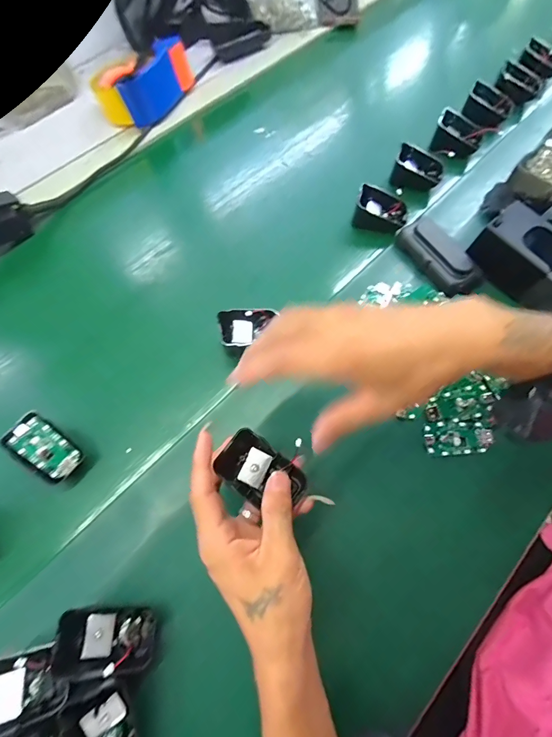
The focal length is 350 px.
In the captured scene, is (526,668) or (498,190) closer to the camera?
(526,668)

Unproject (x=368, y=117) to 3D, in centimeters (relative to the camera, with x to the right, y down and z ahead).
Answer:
(28.5, -77.3, 109.0)

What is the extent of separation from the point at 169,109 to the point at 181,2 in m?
0.292

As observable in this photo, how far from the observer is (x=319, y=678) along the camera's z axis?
0.245 meters

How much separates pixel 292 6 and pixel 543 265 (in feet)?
2.187

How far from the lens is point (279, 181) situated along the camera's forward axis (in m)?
0.514

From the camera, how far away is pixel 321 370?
0.227 m

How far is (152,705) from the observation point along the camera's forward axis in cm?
28.1

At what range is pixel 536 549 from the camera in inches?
15.92

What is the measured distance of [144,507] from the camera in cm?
34.3

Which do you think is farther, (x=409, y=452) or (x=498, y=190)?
(x=498, y=190)

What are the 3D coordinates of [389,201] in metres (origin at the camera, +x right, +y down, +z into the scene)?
(0.147, -0.217, 0.458)

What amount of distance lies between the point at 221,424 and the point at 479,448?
0.255 m

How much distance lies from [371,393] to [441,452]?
166 mm

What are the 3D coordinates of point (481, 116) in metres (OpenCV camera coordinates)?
(0.307, -0.376, 0.527)

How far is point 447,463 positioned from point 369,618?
15.4cm

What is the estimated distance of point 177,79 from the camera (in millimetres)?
565

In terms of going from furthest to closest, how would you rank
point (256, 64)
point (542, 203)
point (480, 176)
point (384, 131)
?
point (384, 131), point (256, 64), point (480, 176), point (542, 203)

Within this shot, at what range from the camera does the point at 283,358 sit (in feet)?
0.744

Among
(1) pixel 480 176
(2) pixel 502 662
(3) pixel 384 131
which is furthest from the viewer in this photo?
(3) pixel 384 131

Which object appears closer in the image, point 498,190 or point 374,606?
point 374,606

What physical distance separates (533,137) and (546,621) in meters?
0.624

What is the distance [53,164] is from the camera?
2.059ft
